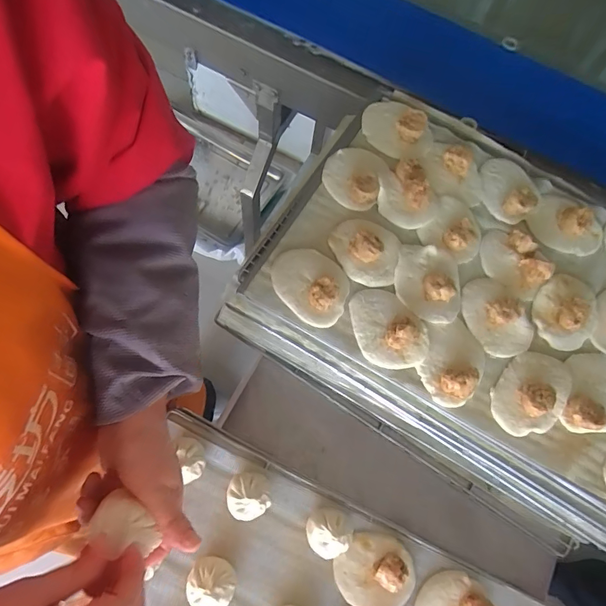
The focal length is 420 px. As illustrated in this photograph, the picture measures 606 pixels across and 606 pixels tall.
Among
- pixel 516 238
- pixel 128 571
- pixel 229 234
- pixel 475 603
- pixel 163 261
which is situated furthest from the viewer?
pixel 229 234

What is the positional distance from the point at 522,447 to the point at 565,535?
193 millimetres

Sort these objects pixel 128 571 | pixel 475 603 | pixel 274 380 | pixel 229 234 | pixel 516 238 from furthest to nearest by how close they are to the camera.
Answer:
pixel 229 234 → pixel 274 380 → pixel 516 238 → pixel 475 603 → pixel 128 571

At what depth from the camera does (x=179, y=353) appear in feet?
1.156

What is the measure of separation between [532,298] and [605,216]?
17.5cm

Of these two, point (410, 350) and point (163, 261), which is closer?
point (163, 261)

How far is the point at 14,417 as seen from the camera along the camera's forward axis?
0.790ft

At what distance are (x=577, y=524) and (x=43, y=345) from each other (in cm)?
61.2

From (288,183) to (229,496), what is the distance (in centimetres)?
137.0

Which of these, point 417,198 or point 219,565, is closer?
point 219,565

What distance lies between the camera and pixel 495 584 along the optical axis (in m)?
0.509

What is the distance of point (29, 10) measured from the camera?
19.4cm

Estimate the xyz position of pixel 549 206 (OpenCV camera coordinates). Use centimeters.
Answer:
(34.3, -13.3, 58.9)

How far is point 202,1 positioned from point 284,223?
1.827ft

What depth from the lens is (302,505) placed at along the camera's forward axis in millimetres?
518

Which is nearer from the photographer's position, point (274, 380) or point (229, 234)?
point (274, 380)

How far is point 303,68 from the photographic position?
0.788 metres

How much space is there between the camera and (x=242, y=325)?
22.24 inches

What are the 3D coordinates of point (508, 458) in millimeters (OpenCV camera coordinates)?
(249, 190, 500)

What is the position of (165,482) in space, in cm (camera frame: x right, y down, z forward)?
(-11.0, 14.4, 32.4)

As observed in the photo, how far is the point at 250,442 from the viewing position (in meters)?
0.583

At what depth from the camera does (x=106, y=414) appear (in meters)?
0.330

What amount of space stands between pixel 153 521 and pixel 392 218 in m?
0.457
